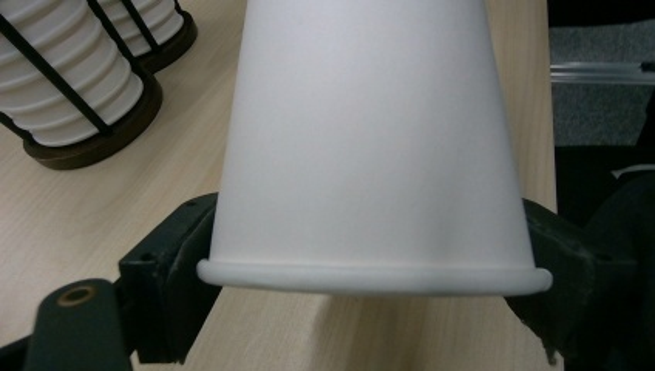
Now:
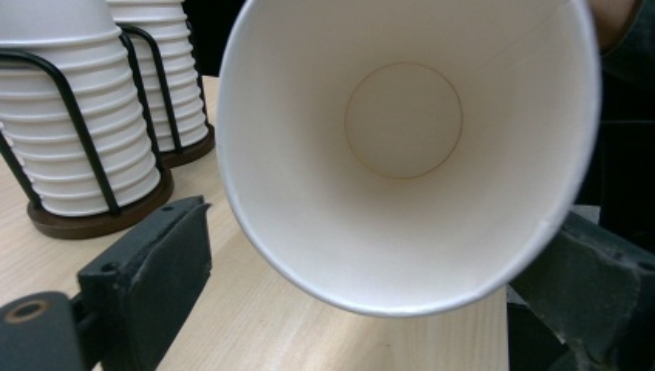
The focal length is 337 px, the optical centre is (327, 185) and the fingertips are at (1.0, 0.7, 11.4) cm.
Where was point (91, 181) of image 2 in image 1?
[67, 103]
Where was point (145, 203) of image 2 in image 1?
[135, 115]
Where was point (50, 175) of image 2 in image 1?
[23, 106]
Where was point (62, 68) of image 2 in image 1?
out of view
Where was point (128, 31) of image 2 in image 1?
out of view
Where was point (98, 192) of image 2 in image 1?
[79, 114]
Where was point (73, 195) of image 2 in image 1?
[57, 122]
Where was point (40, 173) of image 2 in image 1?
[13, 106]
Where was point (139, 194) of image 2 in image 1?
[125, 107]
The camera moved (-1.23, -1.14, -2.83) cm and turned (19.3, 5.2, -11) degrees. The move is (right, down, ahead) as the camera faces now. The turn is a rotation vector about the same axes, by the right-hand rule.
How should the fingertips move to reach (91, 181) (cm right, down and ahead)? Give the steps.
Same point in image 1: (67, 103)
Lens distortion: small
With the camera's turn undone = (67, 103) rotated by (-19.3, -5.2, 11) degrees = (40, 164)
Disparity in x = 40 - 91 = -51 px
Pixels from centre = 40 - 327 = -287 px
Depth = (focal length * move right - pixels from centre * move ahead) / disparity = (337 * (-1.23) - (-287) * (-2.83)) / (-51) = (-414.51 - 812.21) / (-51) = -1226.72 / (-51) = 24.1 cm
Right of the camera ≈ -17.1 cm
Down from the camera ≈ -0.3 cm
Offset = (right, down, depth) - fingertips = (-17.1, -0.3, 24.1) - (1.0, 0.7, 11.4) = (-18.1, -1.0, 12.7) cm
Between the fingers? no
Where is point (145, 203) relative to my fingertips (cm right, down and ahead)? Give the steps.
Same point in image 1: (135, 115)
Lens distortion: small
With the camera's turn undone = (135, 115) rotated by (-19.3, -5.2, 11) degrees = (106, 189)
Disparity in x = 106 - 145 = -39 px
Pixels from centre = 106 - 327 = -221 px
Depth = (focal length * move right - pixels from centre * move ahead) / disparity = (337 * (-1.23) - (-221) * (-2.83)) / (-39) = (-414.51 - 625.43) / (-39) = -1039.94 / (-39) = 26.7 cm
Right of the camera = (x - centre x) * depth / focal length = (145 - 327) * 26.7 / 337 = -14.4 cm
Down from the camera = (y - centre y) * depth / focal length = (203 - 185) * 26.7 / 337 = 1.4 cm
Offset = (right, down, depth) - fingertips = (-14.4, 1.4, 26.7) - (1.0, 0.7, 11.4) = (-15.4, 0.7, 15.3) cm
Between the fingers? no
